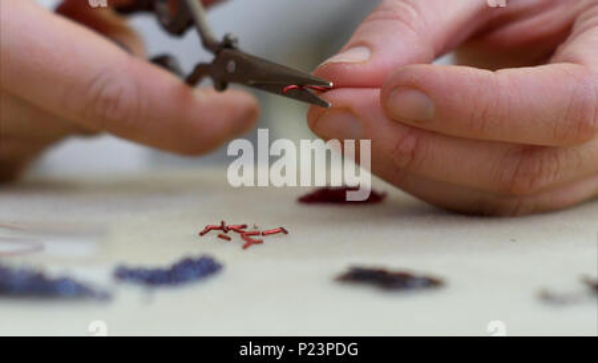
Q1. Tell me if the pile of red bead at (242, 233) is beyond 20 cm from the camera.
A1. Yes.

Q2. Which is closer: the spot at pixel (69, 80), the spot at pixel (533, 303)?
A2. The spot at pixel (533, 303).

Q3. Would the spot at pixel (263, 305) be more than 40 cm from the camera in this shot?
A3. No.

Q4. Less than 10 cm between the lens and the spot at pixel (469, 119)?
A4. No.

